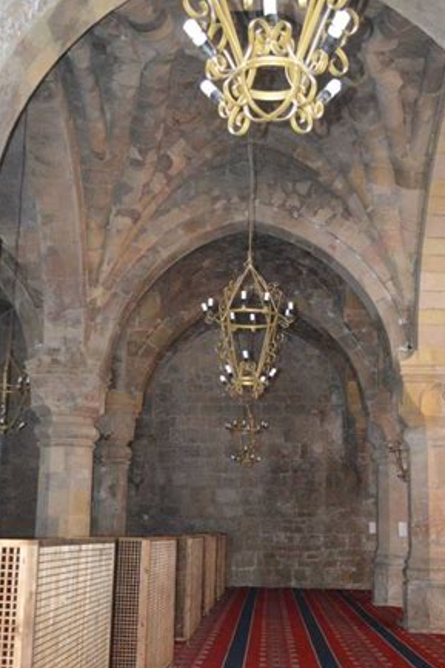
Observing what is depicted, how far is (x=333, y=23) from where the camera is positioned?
4.26 meters

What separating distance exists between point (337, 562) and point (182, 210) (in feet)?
31.3

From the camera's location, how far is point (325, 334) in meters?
17.3

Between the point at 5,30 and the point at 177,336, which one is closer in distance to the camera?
the point at 5,30

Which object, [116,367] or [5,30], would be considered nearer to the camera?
[5,30]

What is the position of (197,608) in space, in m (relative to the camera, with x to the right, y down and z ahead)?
(-0.30, 3.30, 10.05)

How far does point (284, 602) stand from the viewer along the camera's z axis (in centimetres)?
1406

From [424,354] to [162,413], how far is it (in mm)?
9394

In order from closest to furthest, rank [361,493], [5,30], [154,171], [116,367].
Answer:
[5,30]
[154,171]
[116,367]
[361,493]

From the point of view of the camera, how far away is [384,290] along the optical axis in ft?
34.4

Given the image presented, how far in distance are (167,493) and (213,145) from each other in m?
9.49

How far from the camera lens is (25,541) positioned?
10.2 ft

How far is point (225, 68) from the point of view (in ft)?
15.0

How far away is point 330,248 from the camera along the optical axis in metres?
10.8

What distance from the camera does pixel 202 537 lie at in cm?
1073

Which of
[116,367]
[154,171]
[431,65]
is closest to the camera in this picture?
[431,65]

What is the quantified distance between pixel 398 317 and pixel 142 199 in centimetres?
346

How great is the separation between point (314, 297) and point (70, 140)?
23.0 feet

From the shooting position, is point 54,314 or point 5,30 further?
point 54,314

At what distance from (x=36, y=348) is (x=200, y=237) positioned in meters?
2.65

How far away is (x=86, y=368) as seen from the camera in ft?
34.5

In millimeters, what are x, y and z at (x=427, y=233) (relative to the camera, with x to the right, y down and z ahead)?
(2368, -1164, 9767)

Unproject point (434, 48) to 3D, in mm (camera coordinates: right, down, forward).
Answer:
(2120, -2848, 8462)
